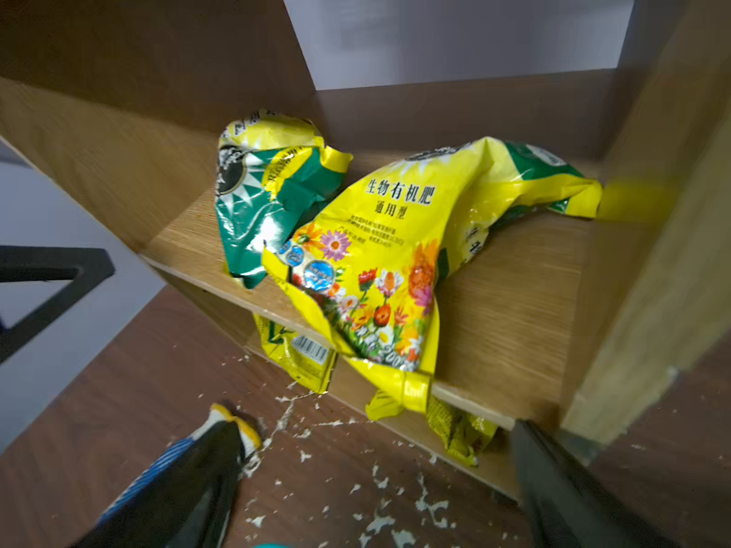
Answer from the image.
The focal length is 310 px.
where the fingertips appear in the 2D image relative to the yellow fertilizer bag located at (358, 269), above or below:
below
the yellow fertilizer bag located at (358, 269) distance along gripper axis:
5 centimeters
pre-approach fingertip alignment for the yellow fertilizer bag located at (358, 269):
1 centimeter left, then 3 centimeters up
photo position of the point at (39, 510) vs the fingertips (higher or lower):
lower
